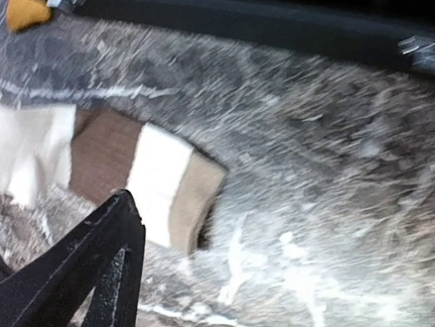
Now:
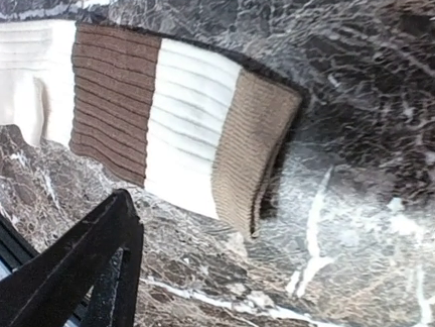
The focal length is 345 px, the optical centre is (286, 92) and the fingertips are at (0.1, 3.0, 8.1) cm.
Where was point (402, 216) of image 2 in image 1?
[291, 245]
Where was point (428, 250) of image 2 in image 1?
[312, 270]
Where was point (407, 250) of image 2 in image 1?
[296, 270]
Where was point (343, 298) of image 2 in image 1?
[257, 306]
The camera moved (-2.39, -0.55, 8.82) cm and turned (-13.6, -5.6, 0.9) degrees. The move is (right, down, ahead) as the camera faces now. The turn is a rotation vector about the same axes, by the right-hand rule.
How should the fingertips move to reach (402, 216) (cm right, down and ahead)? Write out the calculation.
In image 1: (291, 245)
Lens distortion: too large to triangulate
Estimated depth: about 13.3 cm
Right of the camera: about 4.9 cm
Down from the camera: about 5.2 cm
Offset = (right, down, depth) - fingertips = (4.9, 5.2, 13.3) - (0.1, 3.0, 8.1) = (4.8, 2.2, 5.2) cm
If I closed now, would that point be between the fingertips? no
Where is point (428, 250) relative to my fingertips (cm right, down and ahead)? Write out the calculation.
In image 1: (312, 270)
Lens distortion: too large to triangulate
Estimated depth: about 13.0 cm
Right of the camera: about 6.1 cm
Down from the camera: about 6.8 cm
Offset = (right, down, depth) - fingertips = (6.1, 6.8, 13.0) - (0.1, 3.0, 8.1) = (6.0, 3.8, 4.9) cm
If I closed now, would that point be between the fingertips? no
